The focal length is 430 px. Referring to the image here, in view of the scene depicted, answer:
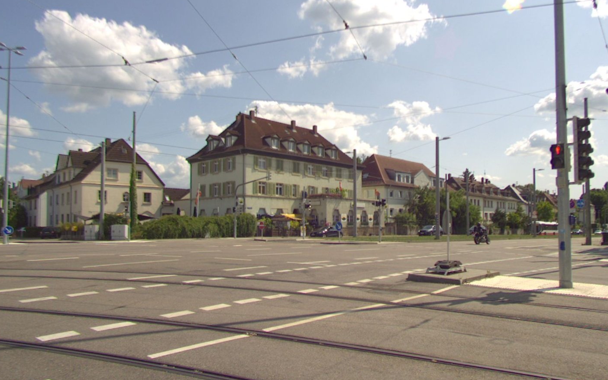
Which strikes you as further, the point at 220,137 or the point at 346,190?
the point at 346,190

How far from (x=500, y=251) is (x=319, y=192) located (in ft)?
126

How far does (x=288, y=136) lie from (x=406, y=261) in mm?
48416

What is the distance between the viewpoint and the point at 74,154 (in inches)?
2504

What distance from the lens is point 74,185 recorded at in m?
59.8

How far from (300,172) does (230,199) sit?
33.6 feet

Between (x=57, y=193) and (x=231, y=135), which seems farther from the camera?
(x=57, y=193)

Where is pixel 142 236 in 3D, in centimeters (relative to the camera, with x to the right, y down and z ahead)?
(-1528, 435, 4189)

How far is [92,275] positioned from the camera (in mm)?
11354

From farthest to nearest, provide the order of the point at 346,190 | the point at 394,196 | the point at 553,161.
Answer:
the point at 394,196 → the point at 346,190 → the point at 553,161

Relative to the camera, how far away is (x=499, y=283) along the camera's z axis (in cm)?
957

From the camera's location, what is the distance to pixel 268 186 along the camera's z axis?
5447cm

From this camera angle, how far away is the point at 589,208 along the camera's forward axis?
3082cm

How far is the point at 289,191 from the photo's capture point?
56.9 metres

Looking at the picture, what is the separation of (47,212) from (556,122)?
78.8m

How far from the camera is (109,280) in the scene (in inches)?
403

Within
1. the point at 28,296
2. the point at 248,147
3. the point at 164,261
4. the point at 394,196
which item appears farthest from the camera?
the point at 394,196

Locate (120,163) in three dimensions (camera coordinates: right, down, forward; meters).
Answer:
(-24.88, -3.47, 60.69)

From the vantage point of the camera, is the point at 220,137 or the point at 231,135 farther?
the point at 220,137

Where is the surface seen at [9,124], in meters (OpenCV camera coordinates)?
(-21.75, -4.70, 33.62)

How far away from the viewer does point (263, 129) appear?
199 ft

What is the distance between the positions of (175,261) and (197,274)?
362 centimetres

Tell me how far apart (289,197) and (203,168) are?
12.7 meters
